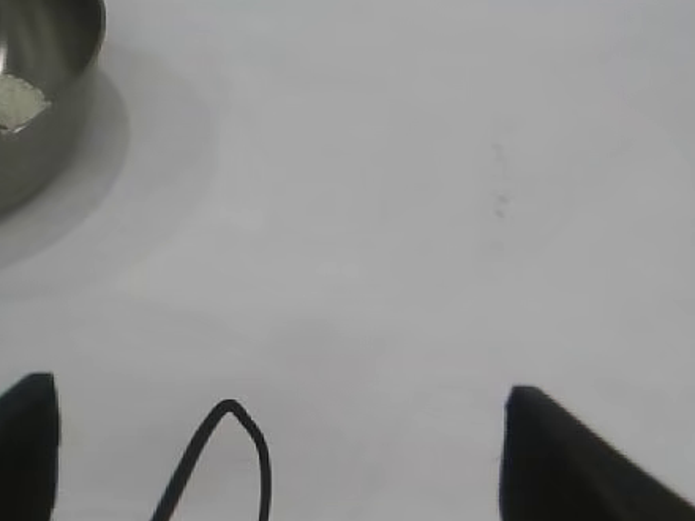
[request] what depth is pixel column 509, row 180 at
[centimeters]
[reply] 47.4 cm
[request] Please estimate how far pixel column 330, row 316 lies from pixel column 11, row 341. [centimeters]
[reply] 15.2 cm
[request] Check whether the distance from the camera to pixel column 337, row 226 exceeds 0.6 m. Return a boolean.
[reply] false
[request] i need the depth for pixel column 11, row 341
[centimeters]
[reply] 37.6 cm
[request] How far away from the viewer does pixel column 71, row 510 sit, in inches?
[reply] 12.9 in
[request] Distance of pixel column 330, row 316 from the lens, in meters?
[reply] 0.400 m
